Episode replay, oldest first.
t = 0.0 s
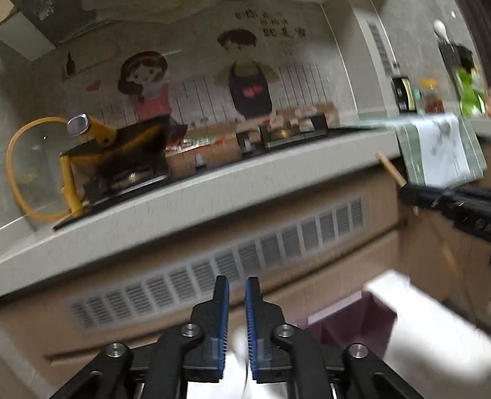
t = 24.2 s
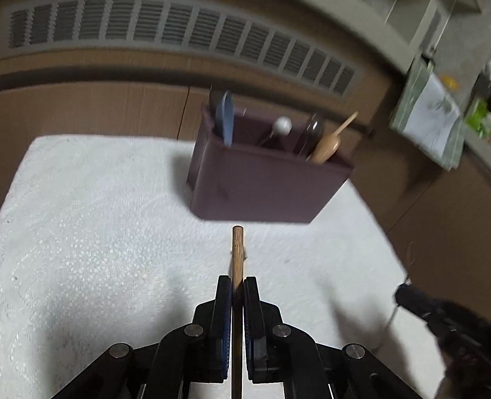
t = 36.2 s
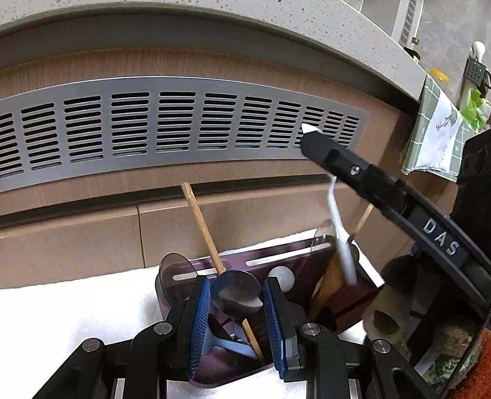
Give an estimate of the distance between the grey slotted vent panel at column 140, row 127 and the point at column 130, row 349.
15.7 centimetres.
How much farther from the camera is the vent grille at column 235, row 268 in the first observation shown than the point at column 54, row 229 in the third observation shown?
18.3 centimetres.
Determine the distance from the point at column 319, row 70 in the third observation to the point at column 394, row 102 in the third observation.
18.4 centimetres.
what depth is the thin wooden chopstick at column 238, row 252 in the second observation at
13.0 centimetres.
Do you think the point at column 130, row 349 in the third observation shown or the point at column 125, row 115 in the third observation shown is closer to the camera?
The point at column 130, row 349 in the third observation shown.
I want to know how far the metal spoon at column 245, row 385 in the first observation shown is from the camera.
31.1 centimetres.
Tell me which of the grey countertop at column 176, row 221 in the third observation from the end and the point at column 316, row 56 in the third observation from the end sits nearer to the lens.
The grey countertop at column 176, row 221 in the third observation from the end.
